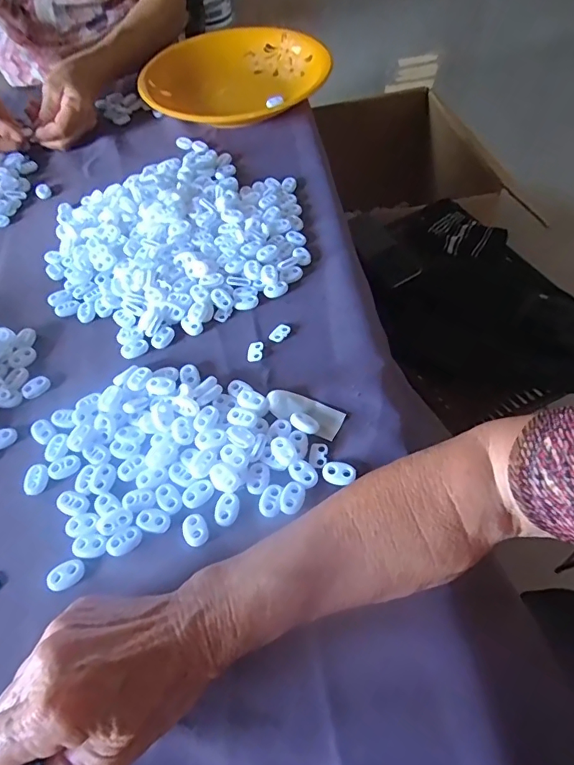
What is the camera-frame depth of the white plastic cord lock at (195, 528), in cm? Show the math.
Opposite edges: (195, 513), (195, 547)
True size parallel to the image plane: about 2.2 cm
Size in pixels = 547 - 513 = 34 px
Focal length: about 480 px
Depth = focal length * true size / size in pixels = 480 * 2.2 / 34 = 31.1 cm
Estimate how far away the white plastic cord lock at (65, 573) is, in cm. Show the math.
Opposite edges: (47, 585), (84, 565)
True size parallel to the image plane: about 2.7 cm
Size in pixels = sqrt((84 - 47)^2 + (585 - 565)^2) = 42 px
Depth = focal length * true size / size in pixels = 480 * 2.7 / 42 = 30.9 cm
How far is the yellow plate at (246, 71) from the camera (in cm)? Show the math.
Opposite edges: (140, 97), (331, 55)
True size parallel to the image plane: about 25.4 cm
Size in pixels = sqrt((331 - 140)^2 + (97 - 55)^2) = 196 px
Depth = focal length * true size / size in pixels = 480 * 25.4 / 196 = 62.2 cm
